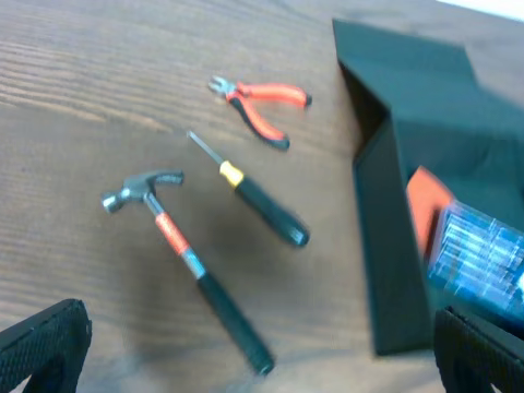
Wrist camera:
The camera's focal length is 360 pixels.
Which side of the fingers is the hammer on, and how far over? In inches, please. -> left by 3.9 inches
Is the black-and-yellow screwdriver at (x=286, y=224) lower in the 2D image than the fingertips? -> no
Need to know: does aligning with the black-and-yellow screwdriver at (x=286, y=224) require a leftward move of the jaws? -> no
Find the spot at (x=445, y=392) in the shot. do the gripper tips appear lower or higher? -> higher
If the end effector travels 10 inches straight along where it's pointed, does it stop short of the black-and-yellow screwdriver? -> no
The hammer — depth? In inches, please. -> 11.1 inches
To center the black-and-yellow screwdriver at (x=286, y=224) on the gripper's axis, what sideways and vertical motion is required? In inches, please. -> right by 0.7 inches and down by 2.9 inches
